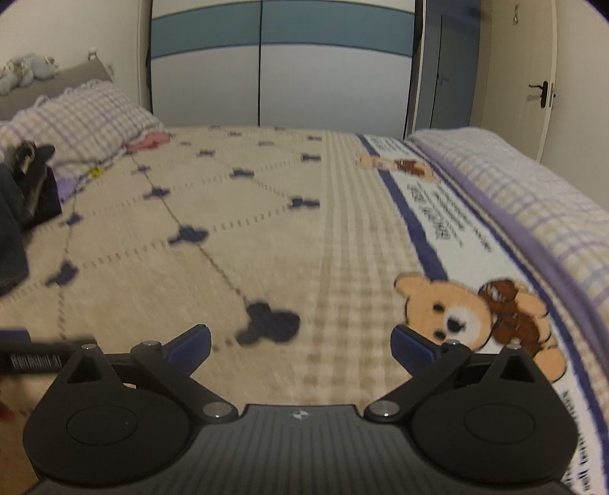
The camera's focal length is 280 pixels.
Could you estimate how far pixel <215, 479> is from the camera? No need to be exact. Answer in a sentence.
From the lens, pixel <215, 479> is about 0.04 meters away.

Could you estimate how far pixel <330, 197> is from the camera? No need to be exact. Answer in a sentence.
From the lens, pixel <330, 197> is about 0.53 meters away.

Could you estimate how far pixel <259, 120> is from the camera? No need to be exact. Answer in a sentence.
From the lens, pixel <259, 120> is about 1.54 meters away.

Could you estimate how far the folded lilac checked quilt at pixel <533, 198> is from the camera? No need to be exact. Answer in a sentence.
From the lens, the folded lilac checked quilt at pixel <533, 198> is about 0.43 meters away.

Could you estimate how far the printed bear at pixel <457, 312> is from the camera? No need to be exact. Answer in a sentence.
From the lens, the printed bear at pixel <457, 312> is about 0.28 meters away.

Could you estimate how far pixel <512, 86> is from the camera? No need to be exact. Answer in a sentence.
From the lens, pixel <512, 86> is about 1.30 meters away.

